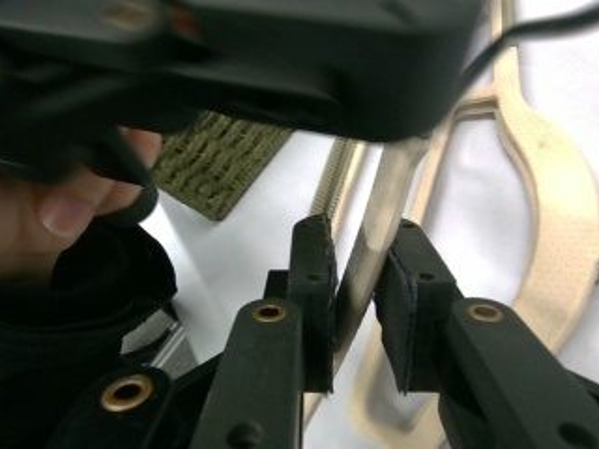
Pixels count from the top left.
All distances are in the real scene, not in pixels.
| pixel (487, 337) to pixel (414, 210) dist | 4.5 inches |
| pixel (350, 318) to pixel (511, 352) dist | 1.7 inches |
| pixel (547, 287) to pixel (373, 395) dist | 2.9 inches |
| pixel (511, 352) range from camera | 2.7 inches |
